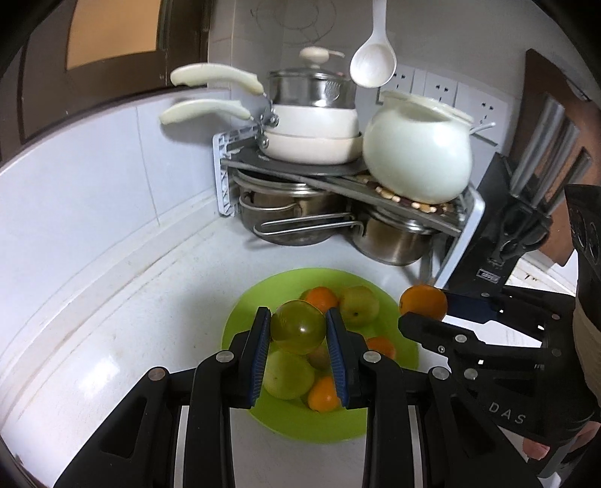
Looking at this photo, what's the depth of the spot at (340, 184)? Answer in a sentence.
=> I'd estimate 287 millimeters.
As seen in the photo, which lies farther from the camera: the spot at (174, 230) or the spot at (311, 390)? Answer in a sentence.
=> The spot at (174, 230) is further.
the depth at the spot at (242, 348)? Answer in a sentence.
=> It's roughly 87 millimeters from the lens.
